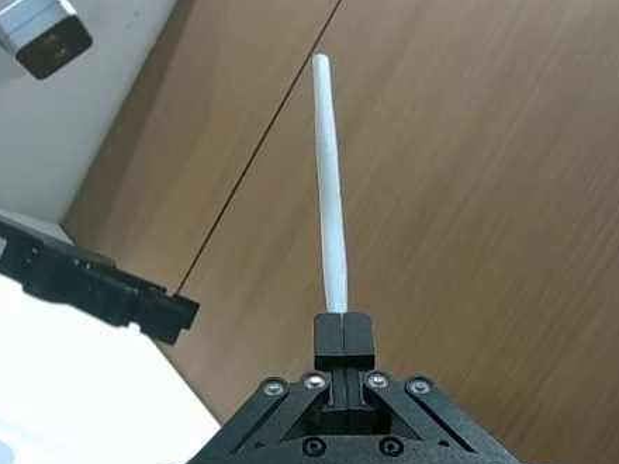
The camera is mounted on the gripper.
Which of the spot at pixel (272, 34) and the spot at pixel (86, 369) is the camera farther from?
spot at pixel (272, 34)
Quick sanity check: the spot at pixel (89, 304) more than 5 in out from the camera? Reply YES or NO.
YES
Estimate depth: the spot at pixel (120, 332). Use inches. Just the number.
31.1
In terms of depth, which comes first from the camera: the spot at pixel (286, 342) or the spot at pixel (550, 7)?
spot at pixel (550, 7)
